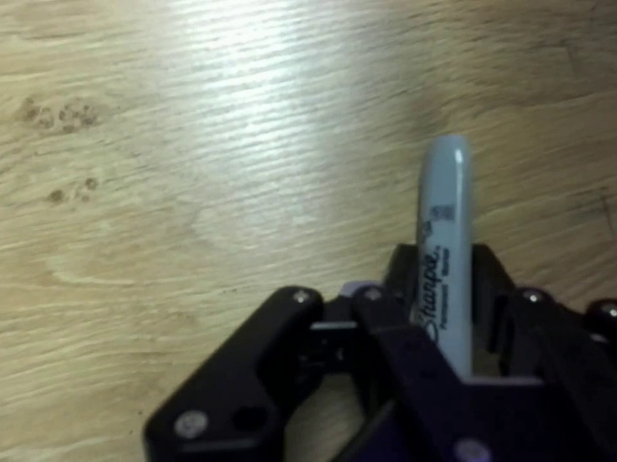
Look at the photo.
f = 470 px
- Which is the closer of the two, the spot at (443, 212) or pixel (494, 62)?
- The spot at (443, 212)
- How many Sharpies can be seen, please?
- Just one
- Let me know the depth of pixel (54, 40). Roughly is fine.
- 17 centimeters
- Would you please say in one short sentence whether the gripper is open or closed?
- The gripper is closed around a Sharpie.
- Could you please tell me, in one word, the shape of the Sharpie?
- Cylindrical
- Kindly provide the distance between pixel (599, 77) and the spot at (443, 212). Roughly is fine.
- 9 centimeters
